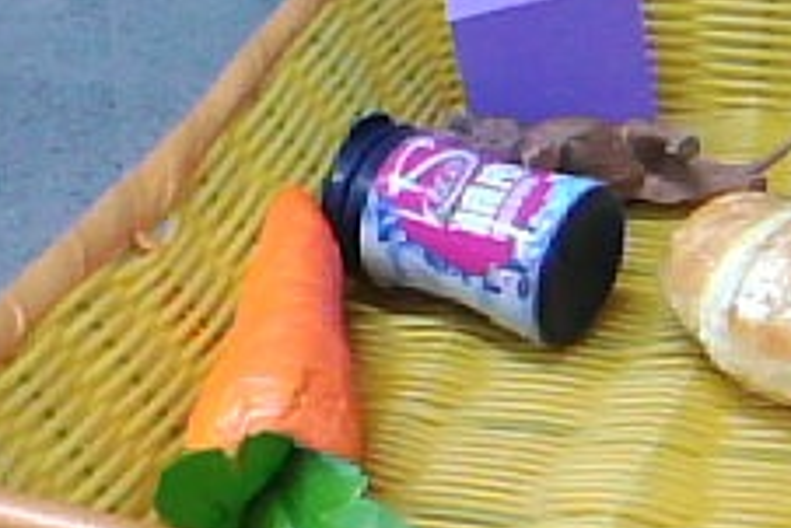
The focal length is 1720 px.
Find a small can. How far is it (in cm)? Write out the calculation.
Location: (453, 222)
Edges: (325, 180), (614, 276)
Size in pixels = sqrt((614 - 325)^2 + (276 - 180)^2) = 305 px
Real size: about 8.8 cm
Depth = focal length * real size / size in pixels = 1720 * 8.8 / 305 = 49.6 cm
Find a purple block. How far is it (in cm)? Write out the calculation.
Location: (547, 5)
Edges: (457, 43), (640, 11)
Size in pixels = sqrt((640 - 457)^2 + (43 - 11)^2) = 186 px
Real size: about 5.7 cm
Depth = focal length * real size / size in pixels = 1720 * 5.7 / 186 = 52.7 cm
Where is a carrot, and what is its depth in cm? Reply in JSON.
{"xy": [281, 379], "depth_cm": 40.0}
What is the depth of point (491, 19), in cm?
53.7
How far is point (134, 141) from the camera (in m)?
0.65
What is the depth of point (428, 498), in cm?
43.3
